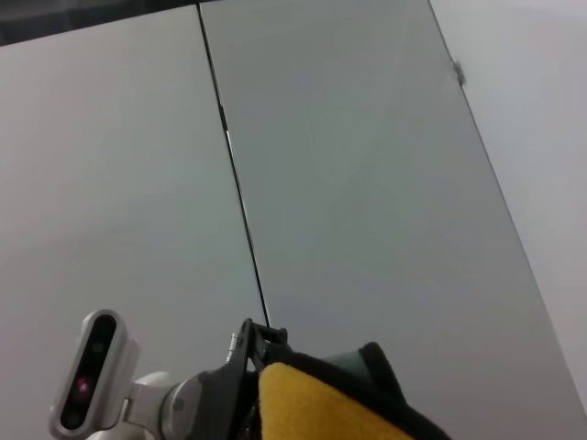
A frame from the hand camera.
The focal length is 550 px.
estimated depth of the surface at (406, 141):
88.3cm
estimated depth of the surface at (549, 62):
74.9cm
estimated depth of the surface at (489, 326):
78.4cm
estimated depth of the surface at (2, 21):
268.9cm
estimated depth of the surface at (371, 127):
89.0cm
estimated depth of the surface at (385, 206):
84.3cm
